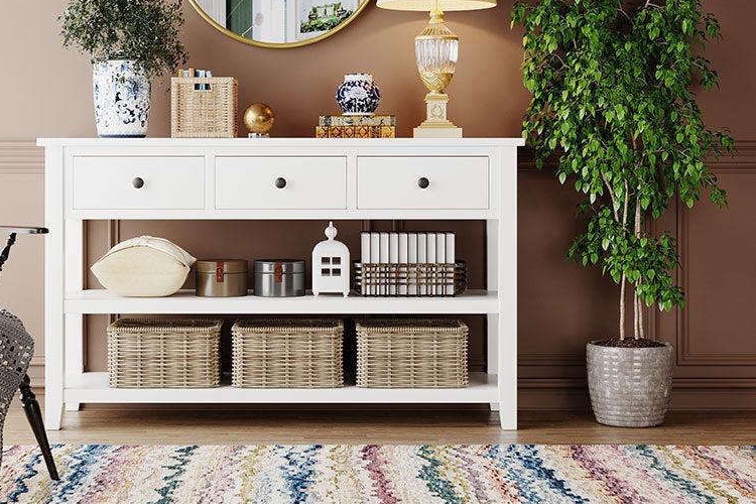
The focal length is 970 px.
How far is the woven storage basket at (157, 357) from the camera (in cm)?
303.3
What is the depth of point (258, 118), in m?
3.184
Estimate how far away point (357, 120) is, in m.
3.111
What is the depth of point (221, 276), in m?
3.062
